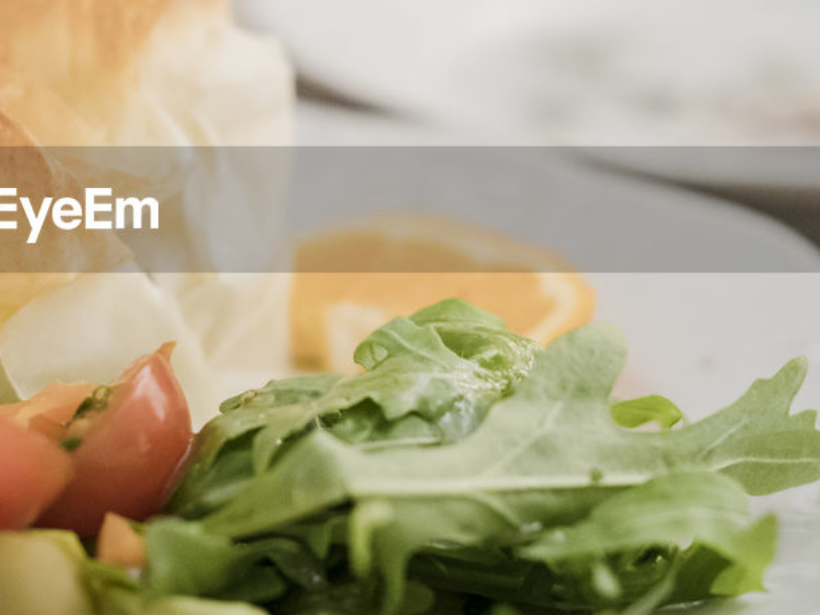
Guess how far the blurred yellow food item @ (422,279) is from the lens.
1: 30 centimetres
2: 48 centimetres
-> 2
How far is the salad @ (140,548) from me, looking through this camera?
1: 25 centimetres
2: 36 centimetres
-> 2
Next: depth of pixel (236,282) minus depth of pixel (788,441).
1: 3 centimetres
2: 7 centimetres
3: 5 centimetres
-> 2
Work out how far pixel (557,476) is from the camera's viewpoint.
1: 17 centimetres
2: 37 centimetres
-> 2
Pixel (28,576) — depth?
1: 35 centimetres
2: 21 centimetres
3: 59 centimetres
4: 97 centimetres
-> 1
